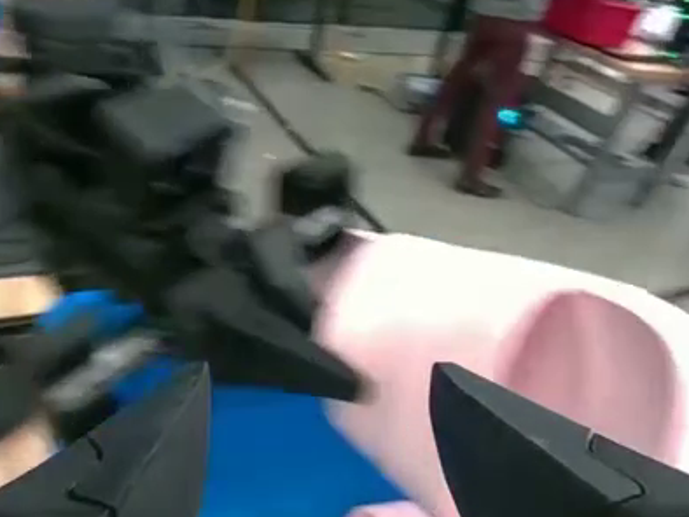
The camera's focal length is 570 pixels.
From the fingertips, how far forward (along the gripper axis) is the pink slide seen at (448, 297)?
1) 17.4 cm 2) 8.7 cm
2) 8.7 cm
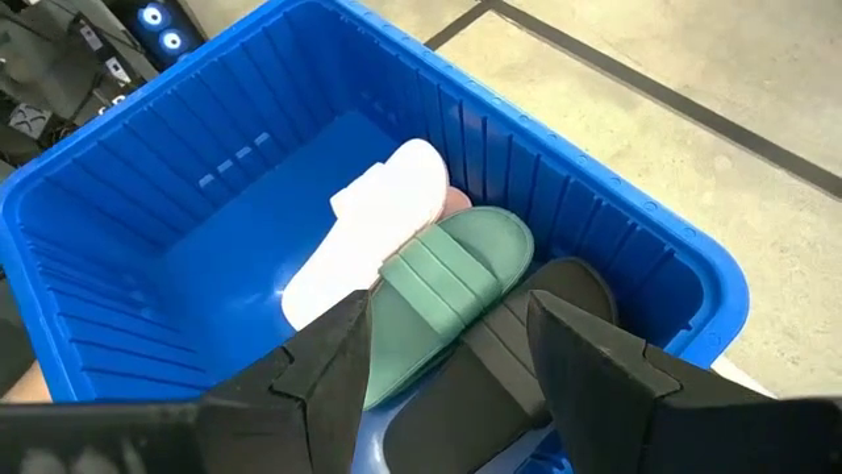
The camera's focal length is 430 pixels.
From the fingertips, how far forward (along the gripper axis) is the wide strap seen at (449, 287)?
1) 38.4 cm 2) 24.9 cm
2) 24.9 cm
